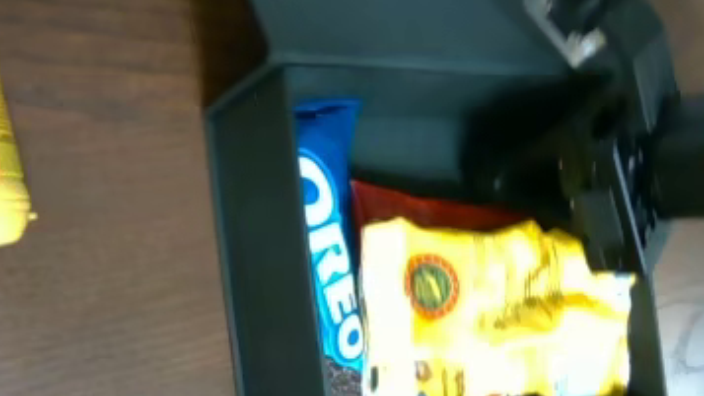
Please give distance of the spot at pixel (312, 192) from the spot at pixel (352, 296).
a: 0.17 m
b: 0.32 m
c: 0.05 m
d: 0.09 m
c
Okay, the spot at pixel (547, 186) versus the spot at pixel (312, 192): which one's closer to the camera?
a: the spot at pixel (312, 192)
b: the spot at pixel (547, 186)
a
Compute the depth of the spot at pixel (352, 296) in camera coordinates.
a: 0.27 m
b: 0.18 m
a
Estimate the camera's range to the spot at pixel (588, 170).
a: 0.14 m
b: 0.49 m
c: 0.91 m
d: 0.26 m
d
